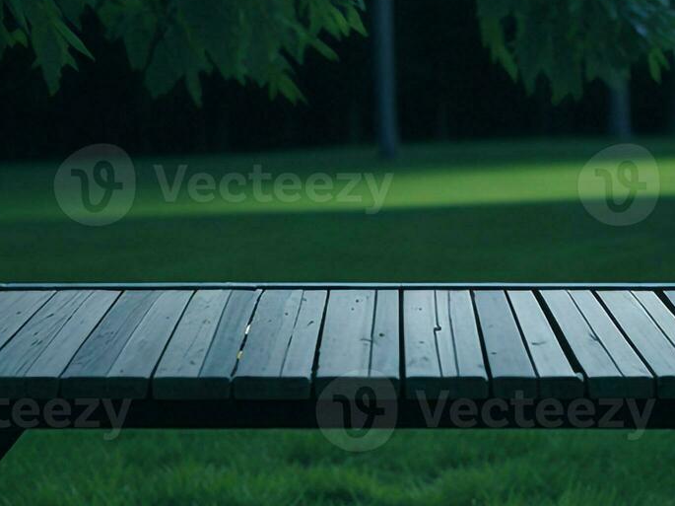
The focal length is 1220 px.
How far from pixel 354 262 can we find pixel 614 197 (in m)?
7.90

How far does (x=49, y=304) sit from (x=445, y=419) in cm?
119

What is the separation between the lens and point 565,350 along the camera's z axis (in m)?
2.61

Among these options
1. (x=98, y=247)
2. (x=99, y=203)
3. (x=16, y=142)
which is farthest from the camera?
(x=16, y=142)

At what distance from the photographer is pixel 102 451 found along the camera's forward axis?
5.36m

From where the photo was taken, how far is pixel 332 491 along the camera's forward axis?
4.72 m

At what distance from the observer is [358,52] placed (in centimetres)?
4598

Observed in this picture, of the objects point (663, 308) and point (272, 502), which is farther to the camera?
point (272, 502)

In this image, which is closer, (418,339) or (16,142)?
(418,339)

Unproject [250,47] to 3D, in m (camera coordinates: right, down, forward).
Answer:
(-0.31, -0.73, 4.35)

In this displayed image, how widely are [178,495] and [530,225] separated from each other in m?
9.81

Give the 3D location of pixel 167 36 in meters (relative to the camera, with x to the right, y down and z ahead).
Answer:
(-0.64, -0.81, 4.57)

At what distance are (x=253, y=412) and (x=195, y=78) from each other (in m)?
2.34

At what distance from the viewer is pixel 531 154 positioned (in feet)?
115

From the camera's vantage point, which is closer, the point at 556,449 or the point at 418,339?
the point at 418,339

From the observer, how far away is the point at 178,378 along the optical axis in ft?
7.79

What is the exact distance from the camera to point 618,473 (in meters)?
4.93

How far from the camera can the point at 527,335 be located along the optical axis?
2731 mm

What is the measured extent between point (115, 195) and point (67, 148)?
893 inches

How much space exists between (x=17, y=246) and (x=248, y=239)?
2542 millimetres

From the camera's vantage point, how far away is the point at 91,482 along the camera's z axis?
4.82 meters

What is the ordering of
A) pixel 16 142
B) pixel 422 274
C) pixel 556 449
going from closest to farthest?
pixel 556 449, pixel 422 274, pixel 16 142

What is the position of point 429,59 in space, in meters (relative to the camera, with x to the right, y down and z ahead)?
(3.62, -7.63, 48.12)
